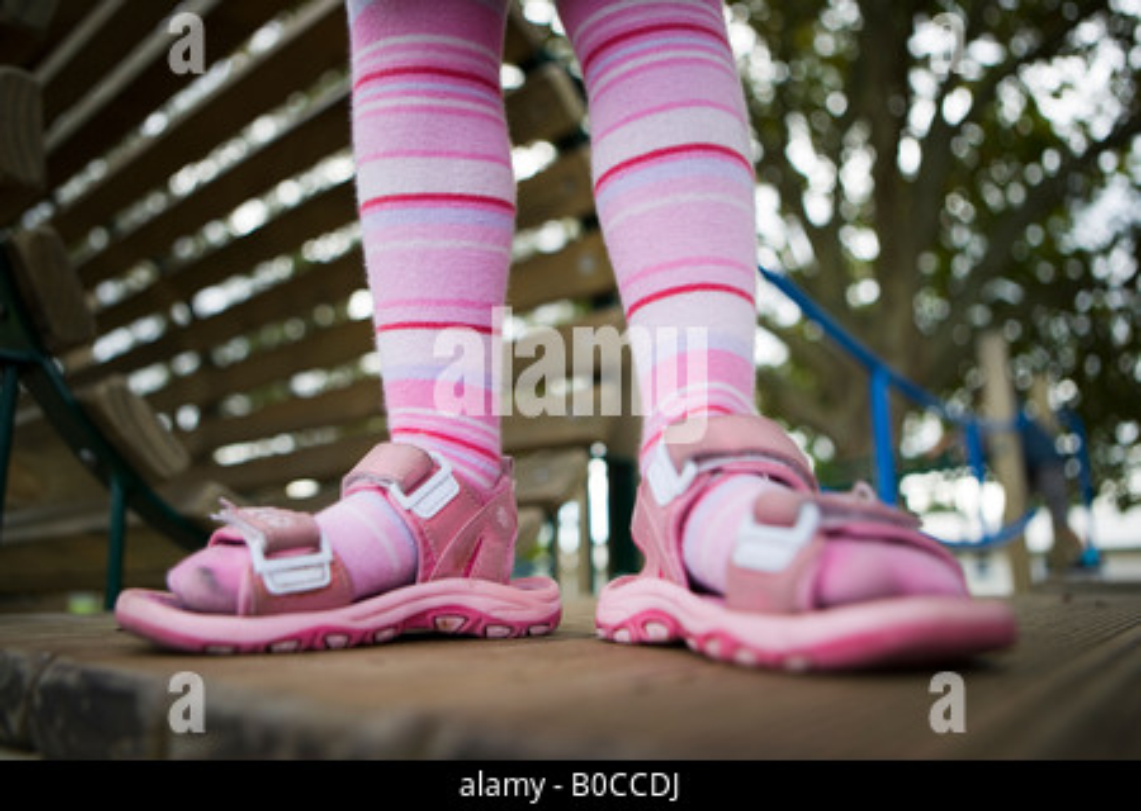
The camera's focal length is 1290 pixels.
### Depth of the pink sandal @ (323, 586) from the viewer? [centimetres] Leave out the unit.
48.9

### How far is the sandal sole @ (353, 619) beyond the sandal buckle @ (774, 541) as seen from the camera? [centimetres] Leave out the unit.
7.4

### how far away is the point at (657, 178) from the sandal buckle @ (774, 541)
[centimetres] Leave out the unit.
17.3

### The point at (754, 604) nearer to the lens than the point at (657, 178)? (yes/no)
Yes.

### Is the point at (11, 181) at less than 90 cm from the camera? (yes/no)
Yes.

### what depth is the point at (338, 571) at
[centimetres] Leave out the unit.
49.4

